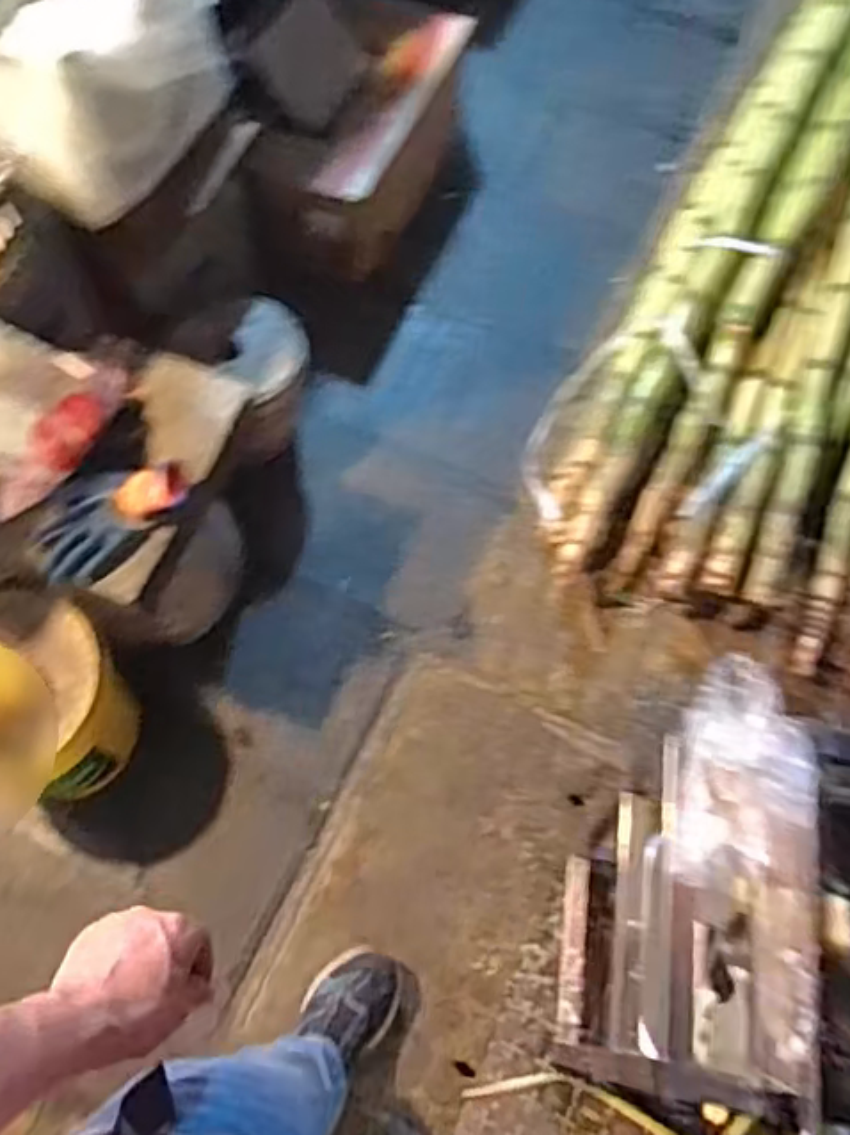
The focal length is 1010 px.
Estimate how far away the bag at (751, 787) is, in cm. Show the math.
Edge pixels: (745, 655), (726, 892)
Actual span ≈ 18.2 cm
Apparent span = √((745 - 726)² + (892 - 655)²) = 238 px
Distance = focal length × actual span / apparent span = 1010 × 18.2 / 238 = 77.2 cm
